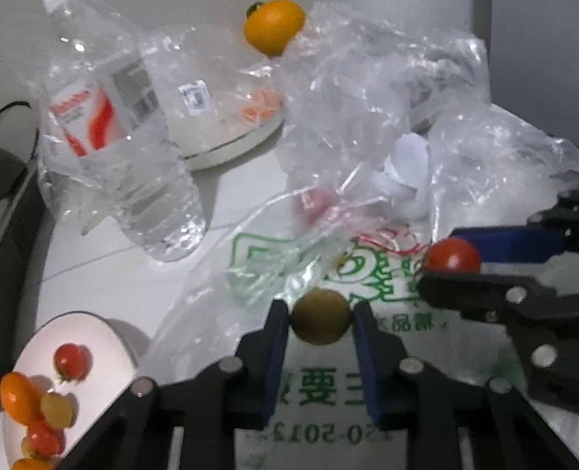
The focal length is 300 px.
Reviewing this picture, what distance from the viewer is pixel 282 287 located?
17.2 centimetres

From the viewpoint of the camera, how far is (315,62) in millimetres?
156

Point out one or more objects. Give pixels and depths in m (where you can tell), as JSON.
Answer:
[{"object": "water bottle", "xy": [113, 141]}, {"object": "small yellow-green fruit", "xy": [321, 317], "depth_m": 0.116}, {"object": "white plate", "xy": [94, 334], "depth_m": 0.166}, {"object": "printed plastic bag", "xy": [321, 388], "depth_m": 0.143}, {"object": "red cherry tomato", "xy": [452, 255], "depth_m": 0.116}, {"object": "orange", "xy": [273, 31], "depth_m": 0.345}]

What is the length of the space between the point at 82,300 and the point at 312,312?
9.19 inches

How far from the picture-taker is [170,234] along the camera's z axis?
8.42 inches

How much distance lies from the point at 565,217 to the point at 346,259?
13.7cm

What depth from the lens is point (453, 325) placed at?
145 mm

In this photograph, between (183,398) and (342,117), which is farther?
(342,117)

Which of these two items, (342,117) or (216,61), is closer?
(342,117)

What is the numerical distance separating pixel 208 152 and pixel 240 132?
3.7 cm

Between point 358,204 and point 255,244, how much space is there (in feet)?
0.224

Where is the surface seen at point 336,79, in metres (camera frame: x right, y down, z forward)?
(0.026, -0.092, 0.157)

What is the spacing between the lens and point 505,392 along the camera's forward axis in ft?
0.181

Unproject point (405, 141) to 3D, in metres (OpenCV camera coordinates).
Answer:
(0.072, -0.059, 0.170)

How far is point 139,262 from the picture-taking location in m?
0.238

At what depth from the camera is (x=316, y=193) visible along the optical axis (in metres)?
0.171

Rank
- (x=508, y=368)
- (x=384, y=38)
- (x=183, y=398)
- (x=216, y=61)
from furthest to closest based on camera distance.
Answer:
(x=216, y=61)
(x=384, y=38)
(x=508, y=368)
(x=183, y=398)

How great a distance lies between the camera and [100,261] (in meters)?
0.254
